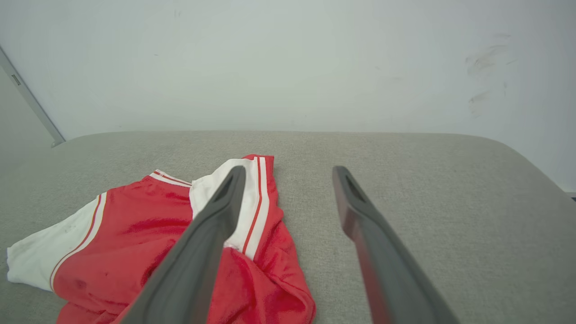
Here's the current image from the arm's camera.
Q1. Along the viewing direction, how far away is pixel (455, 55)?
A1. approx. 491 millimetres

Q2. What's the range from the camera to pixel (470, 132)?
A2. approx. 582 millimetres

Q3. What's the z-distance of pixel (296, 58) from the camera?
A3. approx. 553 millimetres

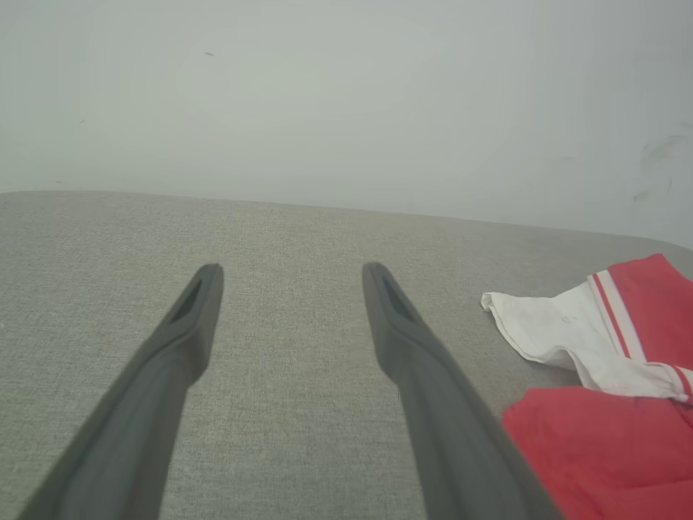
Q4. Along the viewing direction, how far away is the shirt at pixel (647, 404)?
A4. approx. 224 millimetres

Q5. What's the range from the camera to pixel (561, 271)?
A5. approx. 416 millimetres

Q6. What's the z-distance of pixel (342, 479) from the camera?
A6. approx. 188 millimetres

